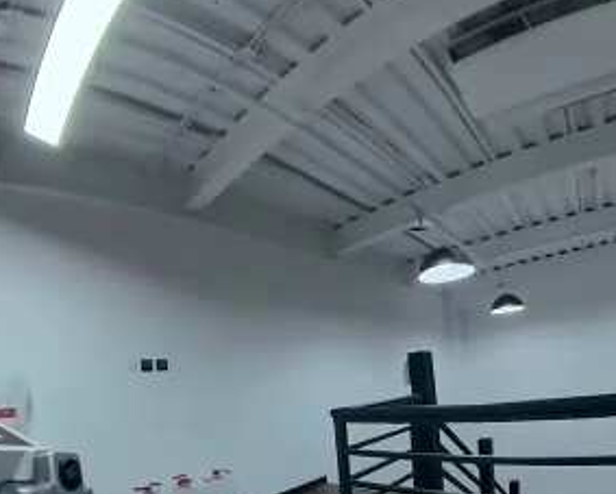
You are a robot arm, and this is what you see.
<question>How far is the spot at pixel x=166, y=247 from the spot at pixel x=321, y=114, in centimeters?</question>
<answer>154.9 centimeters.</answer>
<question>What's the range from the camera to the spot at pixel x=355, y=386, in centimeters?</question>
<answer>364.7 centimeters.</answer>
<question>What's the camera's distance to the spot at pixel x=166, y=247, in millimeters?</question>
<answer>2657 millimeters.</answer>
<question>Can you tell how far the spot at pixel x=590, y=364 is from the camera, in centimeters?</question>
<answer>424.2 centimeters.</answer>
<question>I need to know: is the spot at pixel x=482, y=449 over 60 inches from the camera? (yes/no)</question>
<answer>Yes.</answer>
